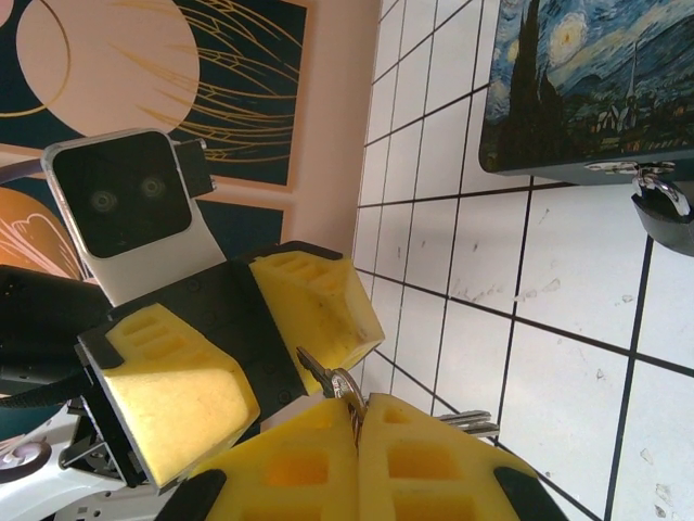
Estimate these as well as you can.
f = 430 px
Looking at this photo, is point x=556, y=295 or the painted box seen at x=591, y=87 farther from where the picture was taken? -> Point x=556, y=295
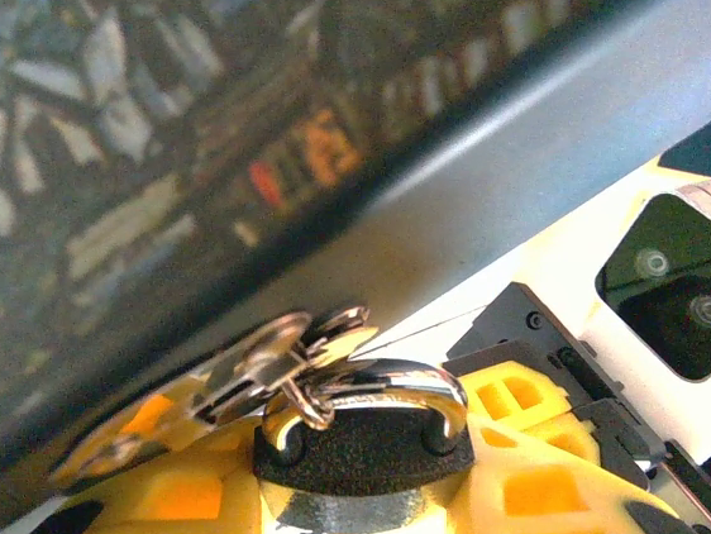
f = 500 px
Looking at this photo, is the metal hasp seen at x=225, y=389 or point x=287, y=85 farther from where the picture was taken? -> The metal hasp seen at x=225, y=389
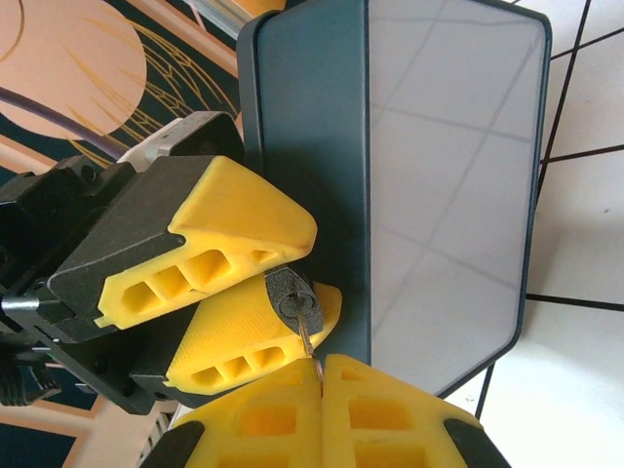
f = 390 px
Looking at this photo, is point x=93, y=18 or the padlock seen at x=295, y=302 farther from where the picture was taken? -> Point x=93, y=18
